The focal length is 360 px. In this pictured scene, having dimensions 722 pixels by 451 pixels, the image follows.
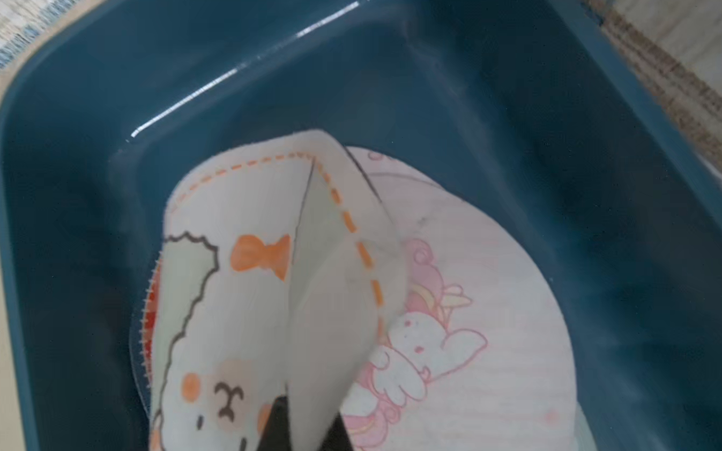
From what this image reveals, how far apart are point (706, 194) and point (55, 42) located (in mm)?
267

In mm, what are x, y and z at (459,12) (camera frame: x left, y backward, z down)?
(-48, -193, -102)

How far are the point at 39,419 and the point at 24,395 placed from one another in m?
0.011

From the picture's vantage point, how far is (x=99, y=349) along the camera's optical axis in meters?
0.169

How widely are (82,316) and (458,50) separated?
242mm

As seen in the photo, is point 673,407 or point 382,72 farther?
point 382,72

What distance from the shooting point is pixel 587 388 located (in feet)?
0.595

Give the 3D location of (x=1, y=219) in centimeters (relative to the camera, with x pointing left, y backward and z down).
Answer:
(17.0, -14.5, -0.3)

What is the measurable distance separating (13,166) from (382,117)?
7.74 inches

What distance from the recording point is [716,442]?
0.158 metres

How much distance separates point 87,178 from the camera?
0.200 metres

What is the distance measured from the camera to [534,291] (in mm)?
183

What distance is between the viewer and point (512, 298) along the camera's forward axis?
18.3 centimetres

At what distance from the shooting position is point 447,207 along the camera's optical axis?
0.190 m

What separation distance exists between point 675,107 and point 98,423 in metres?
0.350

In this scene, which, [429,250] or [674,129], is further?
[429,250]

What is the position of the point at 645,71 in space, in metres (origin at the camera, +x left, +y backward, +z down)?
(-0.165, -0.242, -0.086)

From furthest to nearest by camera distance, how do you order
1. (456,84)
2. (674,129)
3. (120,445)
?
(456,84), (120,445), (674,129)

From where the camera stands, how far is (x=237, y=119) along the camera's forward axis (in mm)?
216

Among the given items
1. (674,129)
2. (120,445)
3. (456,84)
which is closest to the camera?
(674,129)

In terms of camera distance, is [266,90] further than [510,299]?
Yes

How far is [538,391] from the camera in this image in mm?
178

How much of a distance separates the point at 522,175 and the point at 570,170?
3.1cm
